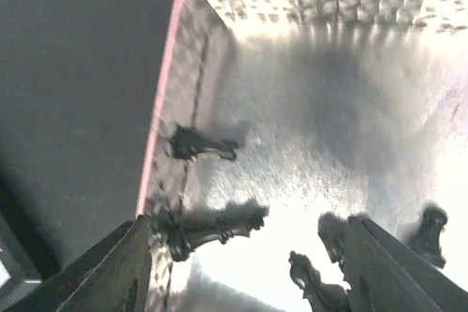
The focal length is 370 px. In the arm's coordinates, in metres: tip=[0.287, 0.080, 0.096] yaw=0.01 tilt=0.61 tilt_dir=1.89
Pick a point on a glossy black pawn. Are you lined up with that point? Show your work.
Glossy black pawn: pixel (329, 300)
Where the gripper would land if it went straight down: (283, 201)
Offset right in the image ≈ 0.021 m
Offset up in the image ≈ -0.043 m
Image right, in the arm's axes = (cos(yaw), sin(yaw)) = (cos(0.01), sin(0.01)) = (1.000, 0.010)
Image up, in the arm's axes = (-sin(yaw), cos(yaw)) = (-0.010, 1.000)
Move = offset right × image right + offset up × image up = 0.021 × (1.000, 0.010) + (-0.043) × (-0.010, 1.000) = (0.021, -0.043) m
New position = tip + move = (0.287, 0.080) + (0.021, -0.043) = (0.308, 0.037) m
Distance to move = √(0.021² + (-0.043)²) = 0.048 m
Lined up (within 0.02 m)? 0.048 ≥ 0.02, so no
